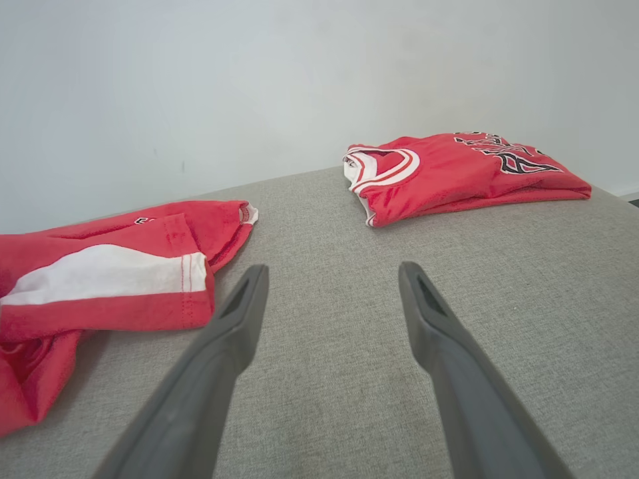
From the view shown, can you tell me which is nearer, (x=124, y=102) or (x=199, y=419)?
(x=199, y=419)

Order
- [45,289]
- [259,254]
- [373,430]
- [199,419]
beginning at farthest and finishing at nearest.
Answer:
[259,254]
[45,289]
[373,430]
[199,419]

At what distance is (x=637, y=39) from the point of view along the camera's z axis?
0.569m

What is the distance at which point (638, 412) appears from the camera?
0.134 metres

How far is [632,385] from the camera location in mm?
144

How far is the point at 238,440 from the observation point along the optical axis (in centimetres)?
15.9

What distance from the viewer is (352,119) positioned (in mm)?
588

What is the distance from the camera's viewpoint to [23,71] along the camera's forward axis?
50.7 cm

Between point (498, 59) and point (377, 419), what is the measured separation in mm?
647

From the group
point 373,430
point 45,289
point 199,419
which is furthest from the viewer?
point 45,289

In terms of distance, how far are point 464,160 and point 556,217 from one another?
0.100 m

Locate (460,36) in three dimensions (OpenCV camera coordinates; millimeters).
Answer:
(236, -338, 545)

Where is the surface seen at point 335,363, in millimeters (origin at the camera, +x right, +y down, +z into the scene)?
(9, 72, 184)

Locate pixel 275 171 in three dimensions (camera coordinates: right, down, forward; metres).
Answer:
(-0.079, -0.124, 0.616)

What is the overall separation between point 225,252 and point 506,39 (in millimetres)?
599

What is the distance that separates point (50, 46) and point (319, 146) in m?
0.415

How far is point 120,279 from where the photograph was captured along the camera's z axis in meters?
0.208

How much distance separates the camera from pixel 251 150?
59.5cm

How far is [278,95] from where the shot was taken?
55.9 cm

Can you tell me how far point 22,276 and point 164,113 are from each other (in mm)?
401

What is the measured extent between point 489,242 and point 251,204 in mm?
252

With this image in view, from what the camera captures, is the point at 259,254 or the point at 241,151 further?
the point at 241,151
